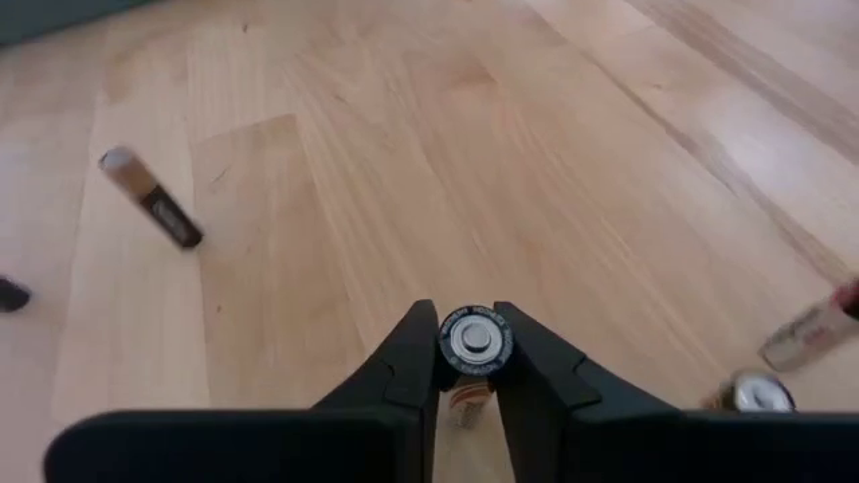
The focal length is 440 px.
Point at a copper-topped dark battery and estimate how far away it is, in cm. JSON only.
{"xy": [121, 163], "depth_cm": 12.9}
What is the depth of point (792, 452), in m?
0.036
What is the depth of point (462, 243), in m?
0.151
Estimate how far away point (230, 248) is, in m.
0.158
